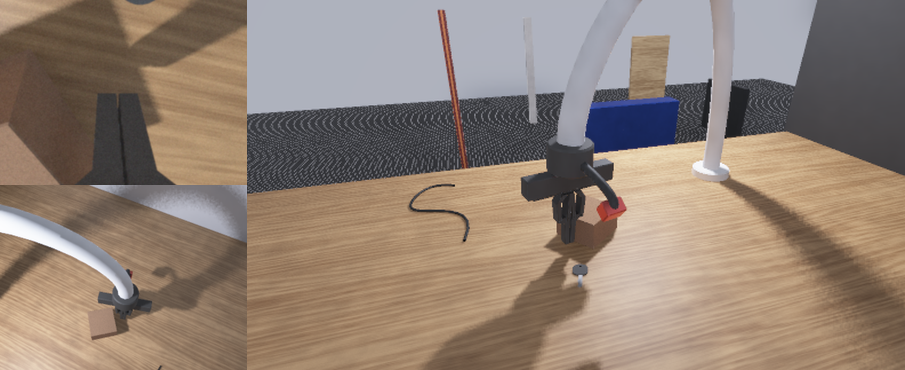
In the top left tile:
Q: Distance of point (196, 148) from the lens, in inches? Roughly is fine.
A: about 8 inches
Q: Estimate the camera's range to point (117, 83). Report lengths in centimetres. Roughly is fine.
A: about 16 centimetres
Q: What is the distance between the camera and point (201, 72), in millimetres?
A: about 161 millimetres
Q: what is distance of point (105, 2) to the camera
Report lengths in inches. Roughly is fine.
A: about 5 inches
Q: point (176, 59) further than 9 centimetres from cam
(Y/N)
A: Y
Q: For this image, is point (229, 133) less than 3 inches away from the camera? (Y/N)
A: N
